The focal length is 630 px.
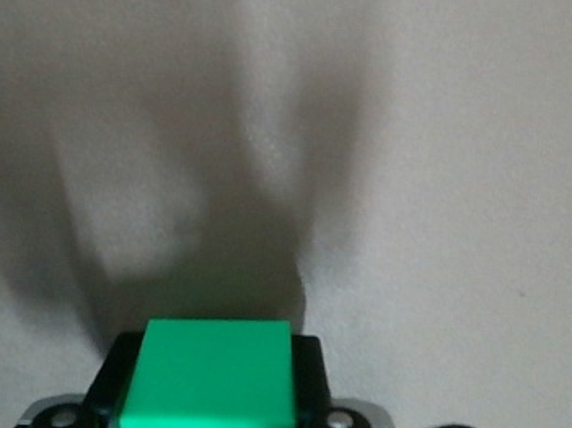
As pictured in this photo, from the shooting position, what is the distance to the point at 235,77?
14.2 cm

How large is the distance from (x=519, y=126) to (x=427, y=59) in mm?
32

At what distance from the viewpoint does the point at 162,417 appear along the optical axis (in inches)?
4.76

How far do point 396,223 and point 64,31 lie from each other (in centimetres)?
9.5

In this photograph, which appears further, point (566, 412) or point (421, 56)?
point (566, 412)

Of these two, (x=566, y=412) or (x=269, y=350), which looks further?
(x=566, y=412)

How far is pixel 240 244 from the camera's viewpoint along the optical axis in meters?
0.162

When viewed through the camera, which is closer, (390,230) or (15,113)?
(15,113)

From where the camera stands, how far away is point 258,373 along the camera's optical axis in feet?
0.441

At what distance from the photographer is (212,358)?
137 mm

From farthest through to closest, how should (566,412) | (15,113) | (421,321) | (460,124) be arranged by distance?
(566,412) > (421,321) > (460,124) > (15,113)

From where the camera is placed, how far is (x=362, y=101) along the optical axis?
151 millimetres

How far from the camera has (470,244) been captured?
17.5cm

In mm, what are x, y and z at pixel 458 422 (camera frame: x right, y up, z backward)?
(53, -64, -203)

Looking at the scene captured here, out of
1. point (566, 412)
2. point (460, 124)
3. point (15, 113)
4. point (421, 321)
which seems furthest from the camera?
point (566, 412)

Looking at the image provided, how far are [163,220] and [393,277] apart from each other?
64 millimetres

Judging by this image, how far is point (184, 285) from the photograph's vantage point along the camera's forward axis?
164 mm

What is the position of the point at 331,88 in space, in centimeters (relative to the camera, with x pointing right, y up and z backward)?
(1.1, 3.0, -14.8)

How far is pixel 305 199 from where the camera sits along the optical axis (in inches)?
6.29

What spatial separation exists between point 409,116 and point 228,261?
2.29 inches

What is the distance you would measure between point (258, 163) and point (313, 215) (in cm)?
2.1

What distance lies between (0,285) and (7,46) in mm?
60

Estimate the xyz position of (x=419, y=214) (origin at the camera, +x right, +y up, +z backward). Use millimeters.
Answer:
(35, 0, -168)
